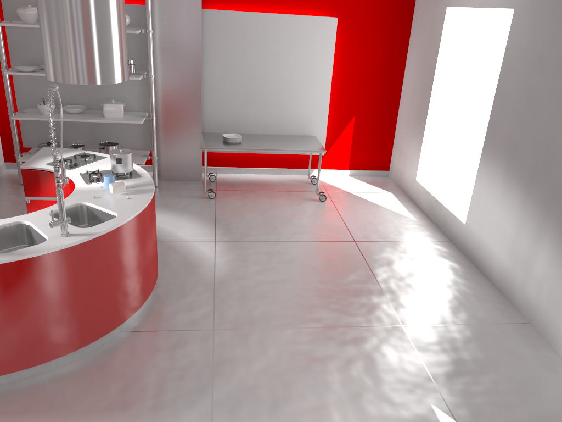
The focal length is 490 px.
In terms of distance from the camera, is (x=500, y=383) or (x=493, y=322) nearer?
(x=500, y=383)

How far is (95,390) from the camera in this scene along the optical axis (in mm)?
3070

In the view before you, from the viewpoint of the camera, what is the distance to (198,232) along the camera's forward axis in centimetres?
525

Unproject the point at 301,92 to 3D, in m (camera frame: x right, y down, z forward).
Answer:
(0.27, -1.57, 6.47)

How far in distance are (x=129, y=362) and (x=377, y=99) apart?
16.7 ft

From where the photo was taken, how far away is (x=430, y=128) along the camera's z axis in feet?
20.2

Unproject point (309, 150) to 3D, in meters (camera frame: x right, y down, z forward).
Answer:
(0.36, -0.74, 6.01)

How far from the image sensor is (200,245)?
4975mm

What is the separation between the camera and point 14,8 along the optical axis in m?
5.70

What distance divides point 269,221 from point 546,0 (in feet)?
11.0

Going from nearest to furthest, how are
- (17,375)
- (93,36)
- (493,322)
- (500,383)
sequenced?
(17,375), (500,383), (93,36), (493,322)

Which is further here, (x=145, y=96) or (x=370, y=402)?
(x=145, y=96)

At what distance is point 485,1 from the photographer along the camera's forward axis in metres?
4.78

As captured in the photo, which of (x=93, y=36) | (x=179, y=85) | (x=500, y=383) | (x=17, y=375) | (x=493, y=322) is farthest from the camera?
(x=179, y=85)

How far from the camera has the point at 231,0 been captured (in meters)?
6.21

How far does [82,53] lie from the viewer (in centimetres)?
365

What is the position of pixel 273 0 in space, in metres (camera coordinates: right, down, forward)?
(-0.10, -2.71, 6.27)

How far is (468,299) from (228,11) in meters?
4.31

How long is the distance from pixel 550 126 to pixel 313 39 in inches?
130

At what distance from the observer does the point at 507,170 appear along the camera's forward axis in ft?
14.4

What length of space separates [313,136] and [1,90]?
412 cm

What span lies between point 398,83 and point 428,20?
3.29 ft

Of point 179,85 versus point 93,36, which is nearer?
point 93,36
